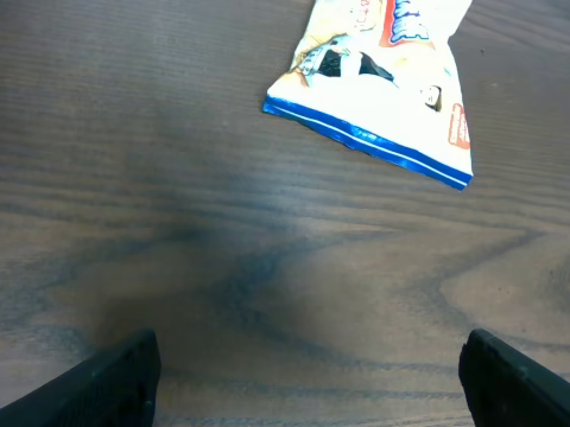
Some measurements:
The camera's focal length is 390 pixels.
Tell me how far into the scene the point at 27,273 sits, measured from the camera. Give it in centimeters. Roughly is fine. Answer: About 17 cm
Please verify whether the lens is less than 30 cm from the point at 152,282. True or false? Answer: True
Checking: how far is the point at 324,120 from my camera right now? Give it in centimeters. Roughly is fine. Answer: About 23 cm
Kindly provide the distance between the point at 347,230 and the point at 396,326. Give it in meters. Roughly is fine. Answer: About 0.06 m
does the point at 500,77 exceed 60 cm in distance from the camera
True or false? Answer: False
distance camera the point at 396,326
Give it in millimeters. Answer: About 201 mm
